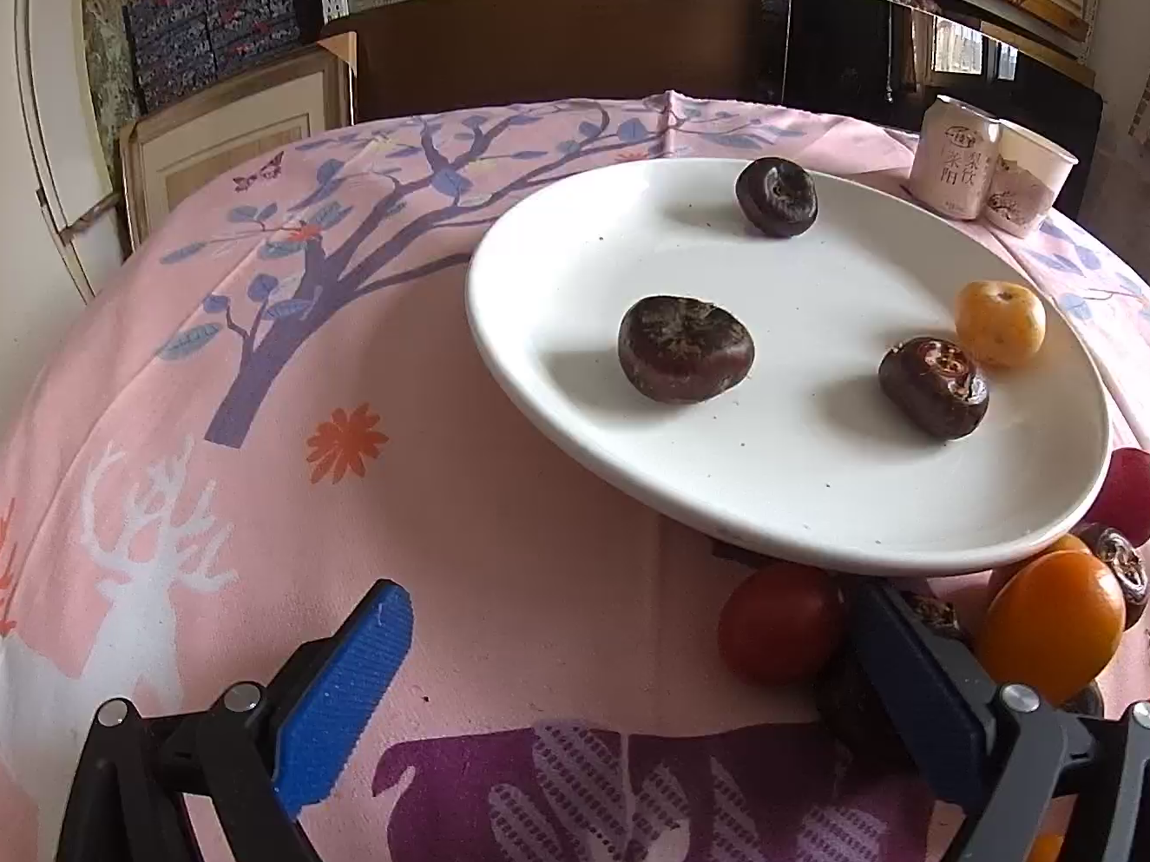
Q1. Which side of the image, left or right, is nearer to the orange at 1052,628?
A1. right

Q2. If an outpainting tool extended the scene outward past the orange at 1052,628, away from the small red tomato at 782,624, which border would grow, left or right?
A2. right

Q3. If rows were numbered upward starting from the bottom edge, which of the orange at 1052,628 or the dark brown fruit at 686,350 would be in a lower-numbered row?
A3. the orange

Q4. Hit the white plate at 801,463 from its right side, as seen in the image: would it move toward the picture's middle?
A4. yes

